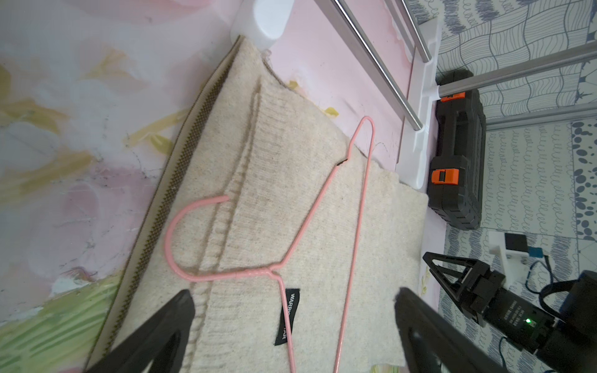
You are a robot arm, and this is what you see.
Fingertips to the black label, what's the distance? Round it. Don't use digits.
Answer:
thirteen centimetres
